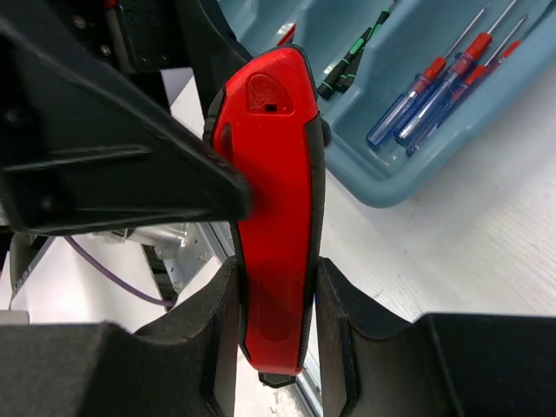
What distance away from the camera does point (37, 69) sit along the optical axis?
0.10 m

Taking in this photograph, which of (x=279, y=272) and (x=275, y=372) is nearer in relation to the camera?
(x=279, y=272)

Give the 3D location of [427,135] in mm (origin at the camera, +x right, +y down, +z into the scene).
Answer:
(135, -70, 316)

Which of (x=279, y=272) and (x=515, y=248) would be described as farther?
(x=515, y=248)

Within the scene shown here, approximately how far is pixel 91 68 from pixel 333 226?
0.30m

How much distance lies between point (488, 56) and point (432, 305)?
0.761 ft

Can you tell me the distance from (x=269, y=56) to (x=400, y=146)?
0.27m

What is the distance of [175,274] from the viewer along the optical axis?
0.50 meters

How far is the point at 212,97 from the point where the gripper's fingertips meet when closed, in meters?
0.11

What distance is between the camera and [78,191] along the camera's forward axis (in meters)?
0.12

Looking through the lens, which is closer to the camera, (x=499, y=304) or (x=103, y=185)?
(x=103, y=185)

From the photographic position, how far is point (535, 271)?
0.26 meters

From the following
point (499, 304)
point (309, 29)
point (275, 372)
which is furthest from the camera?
point (309, 29)

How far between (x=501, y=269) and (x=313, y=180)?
239mm

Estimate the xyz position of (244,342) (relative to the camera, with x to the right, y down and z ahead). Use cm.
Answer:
(-1.6, 5.6, 14.5)

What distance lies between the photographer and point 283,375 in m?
0.16

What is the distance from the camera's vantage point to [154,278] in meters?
0.53

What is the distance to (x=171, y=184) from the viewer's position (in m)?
0.11

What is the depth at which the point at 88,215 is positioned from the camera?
0.12 meters

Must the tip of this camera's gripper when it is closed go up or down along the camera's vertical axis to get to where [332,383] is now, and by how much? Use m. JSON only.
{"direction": "down", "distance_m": 0.024}

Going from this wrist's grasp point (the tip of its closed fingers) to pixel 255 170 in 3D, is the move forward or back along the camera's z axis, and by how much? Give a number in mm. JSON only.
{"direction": "back", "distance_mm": 37}

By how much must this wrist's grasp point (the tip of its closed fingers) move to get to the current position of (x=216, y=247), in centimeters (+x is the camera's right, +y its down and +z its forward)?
(-8.7, 2.6, 31.7)

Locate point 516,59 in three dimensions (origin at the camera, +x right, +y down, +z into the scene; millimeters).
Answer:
(154, -99, 222)

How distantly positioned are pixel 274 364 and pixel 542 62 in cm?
24.2

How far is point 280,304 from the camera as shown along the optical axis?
0.14m

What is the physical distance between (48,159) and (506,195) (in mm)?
318

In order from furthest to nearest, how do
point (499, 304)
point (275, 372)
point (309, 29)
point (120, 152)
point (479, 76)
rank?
point (309, 29)
point (479, 76)
point (499, 304)
point (275, 372)
point (120, 152)
